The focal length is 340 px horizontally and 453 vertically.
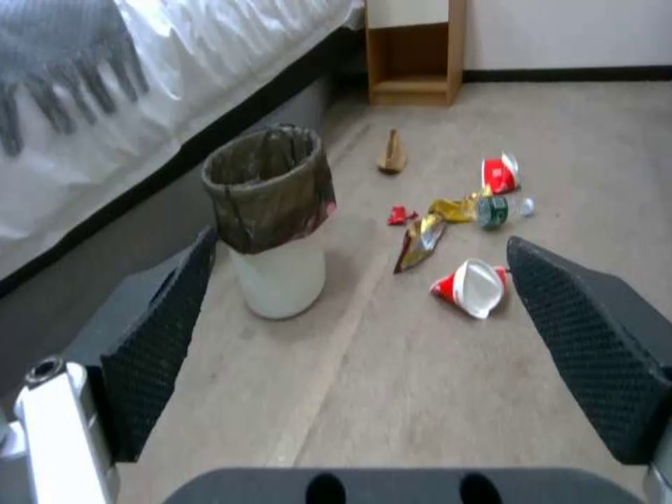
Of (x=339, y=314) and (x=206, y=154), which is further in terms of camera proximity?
(x=206, y=154)

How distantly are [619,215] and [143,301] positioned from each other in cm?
107.1

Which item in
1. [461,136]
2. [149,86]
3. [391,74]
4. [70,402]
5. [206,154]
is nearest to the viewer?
[70,402]

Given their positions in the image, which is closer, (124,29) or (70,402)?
(70,402)

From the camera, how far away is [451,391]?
58.4 centimetres

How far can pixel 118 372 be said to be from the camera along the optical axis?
0.07 metres

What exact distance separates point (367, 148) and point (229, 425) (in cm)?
96.3

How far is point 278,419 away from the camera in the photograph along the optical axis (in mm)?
595

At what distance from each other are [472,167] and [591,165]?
1.116ft

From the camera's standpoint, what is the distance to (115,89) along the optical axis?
2.229 feet

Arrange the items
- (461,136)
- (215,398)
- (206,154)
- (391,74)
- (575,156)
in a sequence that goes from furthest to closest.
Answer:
1. (391,74)
2. (461,136)
3. (575,156)
4. (206,154)
5. (215,398)

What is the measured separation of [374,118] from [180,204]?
924 millimetres

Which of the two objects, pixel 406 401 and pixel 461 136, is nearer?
pixel 406 401

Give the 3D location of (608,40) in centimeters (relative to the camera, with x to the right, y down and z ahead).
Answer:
(113.3, -66.5, 140.5)

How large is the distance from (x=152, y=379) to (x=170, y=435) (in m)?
0.61

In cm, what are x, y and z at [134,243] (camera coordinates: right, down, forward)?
(-51.4, -1.8, 86.4)

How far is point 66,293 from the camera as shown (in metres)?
0.76

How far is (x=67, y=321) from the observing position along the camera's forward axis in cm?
77.7

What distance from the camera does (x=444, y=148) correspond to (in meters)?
1.24

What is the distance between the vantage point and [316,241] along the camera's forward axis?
2.395 ft

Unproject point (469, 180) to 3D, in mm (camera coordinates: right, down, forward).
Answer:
(414, -169, 1063)

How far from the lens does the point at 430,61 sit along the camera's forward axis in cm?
168.9

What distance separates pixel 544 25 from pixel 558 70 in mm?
165
